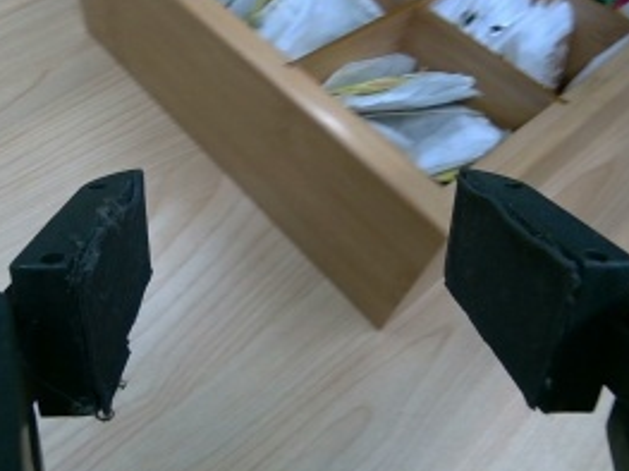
Q: Check the photo: how much farther is the spot at pixel (594, 113) than the spot at pixel (400, 192)?
A: Close to 0.04 meters.
Q: Check the photo: how much farther is the spot at pixel (615, 216) than the spot at pixel (92, 445)?
A: Close to 0.10 meters.
Q: Check the photo: how much farther is the spot at pixel (491, 32) than the spot at pixel (336, 96)?
A: Close to 0.04 meters.
Q: Determine the distance from the spot at pixel (297, 388) to the spot at pixel (491, 32).
A: roughly 0.16 meters
